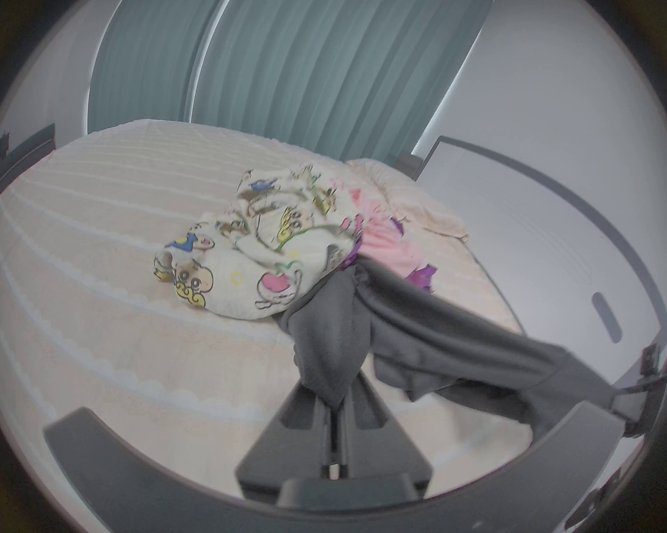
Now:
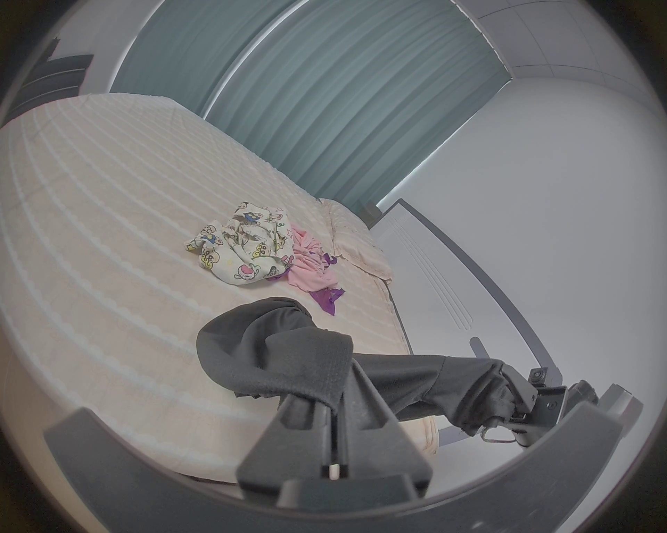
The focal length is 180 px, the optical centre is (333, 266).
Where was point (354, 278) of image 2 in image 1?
[430, 245]
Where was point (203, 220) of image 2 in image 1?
[187, 218]
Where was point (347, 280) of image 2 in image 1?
[425, 250]
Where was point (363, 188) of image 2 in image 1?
[391, 138]
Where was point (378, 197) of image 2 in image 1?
[411, 143]
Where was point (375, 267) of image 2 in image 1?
[446, 223]
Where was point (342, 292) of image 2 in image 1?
[432, 270]
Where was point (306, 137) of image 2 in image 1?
[308, 100]
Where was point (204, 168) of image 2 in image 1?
[190, 157]
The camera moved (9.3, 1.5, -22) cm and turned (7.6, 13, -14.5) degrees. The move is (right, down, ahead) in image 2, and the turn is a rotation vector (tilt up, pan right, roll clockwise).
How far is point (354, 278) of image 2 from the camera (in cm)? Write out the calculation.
In image 1: (430, 245)
Lens distortion: too large to triangulate
Estimated depth ~ 83.4 cm
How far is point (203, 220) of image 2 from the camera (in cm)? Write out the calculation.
In image 1: (187, 218)
Lens distortion: too large to triangulate
Estimated depth ~ 40.8 cm
